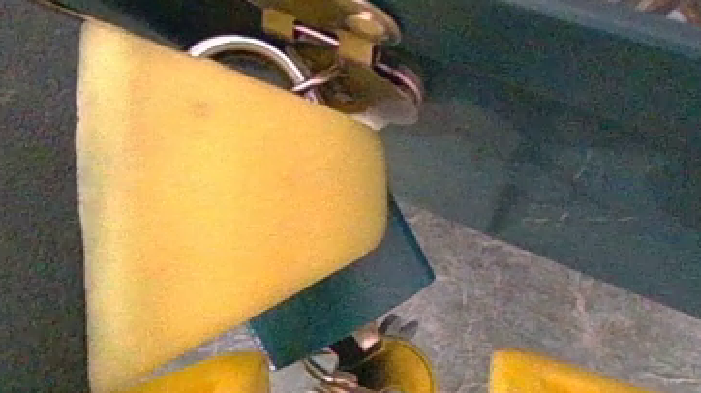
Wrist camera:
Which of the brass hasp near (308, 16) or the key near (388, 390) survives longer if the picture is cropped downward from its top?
The key

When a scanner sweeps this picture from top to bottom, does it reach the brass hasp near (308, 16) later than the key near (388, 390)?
No

